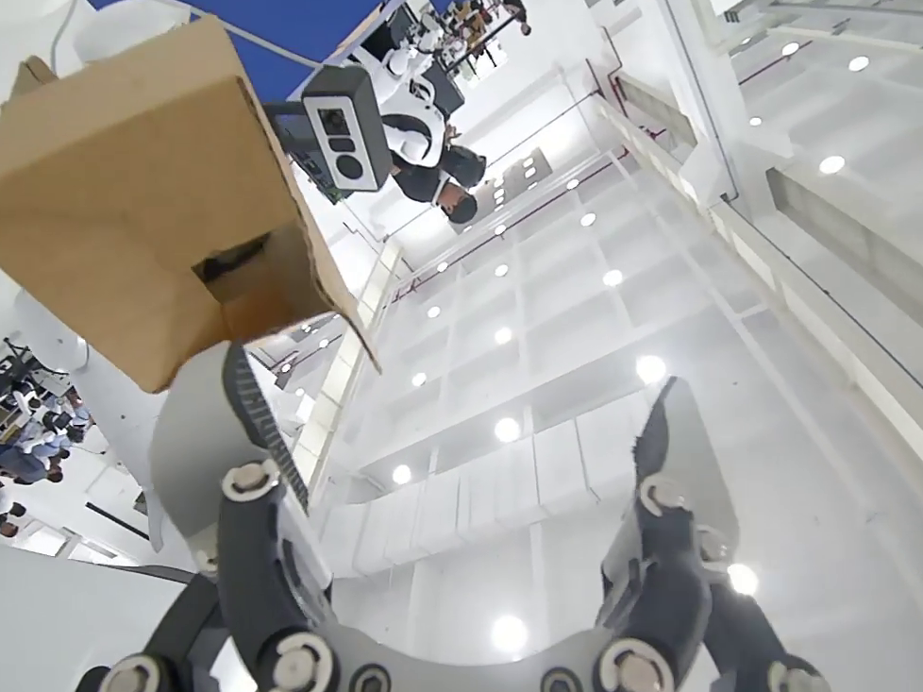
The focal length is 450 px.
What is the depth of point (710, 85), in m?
5.72
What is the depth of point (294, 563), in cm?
8.0
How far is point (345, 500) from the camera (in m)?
7.54
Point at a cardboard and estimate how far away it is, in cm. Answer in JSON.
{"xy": [119, 174], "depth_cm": 11.3}
